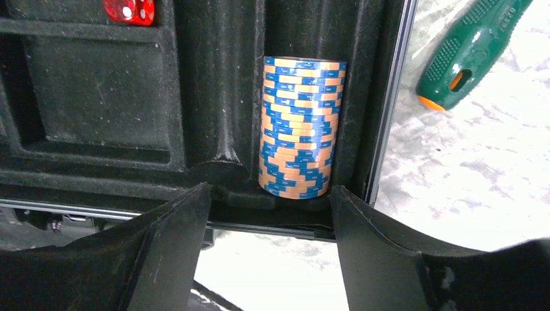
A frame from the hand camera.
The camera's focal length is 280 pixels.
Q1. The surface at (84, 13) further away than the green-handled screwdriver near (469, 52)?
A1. Yes.

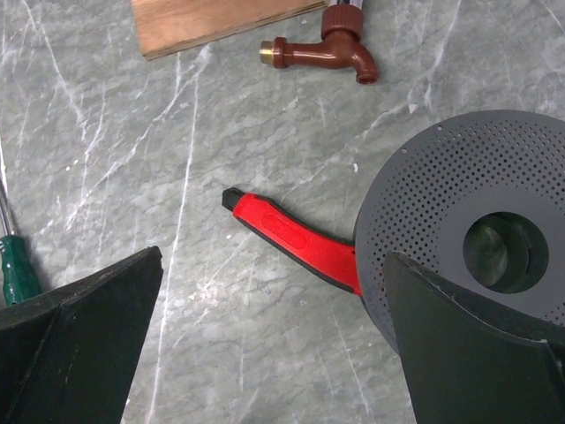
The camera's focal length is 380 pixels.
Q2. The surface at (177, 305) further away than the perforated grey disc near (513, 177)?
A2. Yes.

